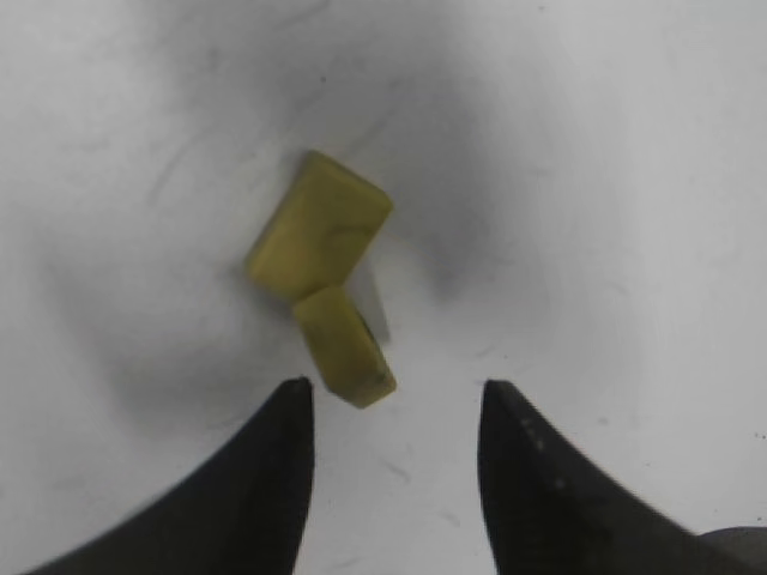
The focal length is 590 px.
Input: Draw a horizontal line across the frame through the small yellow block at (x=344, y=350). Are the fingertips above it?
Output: no
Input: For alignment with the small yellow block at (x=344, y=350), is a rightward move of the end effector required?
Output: no
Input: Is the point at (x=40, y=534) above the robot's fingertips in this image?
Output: no
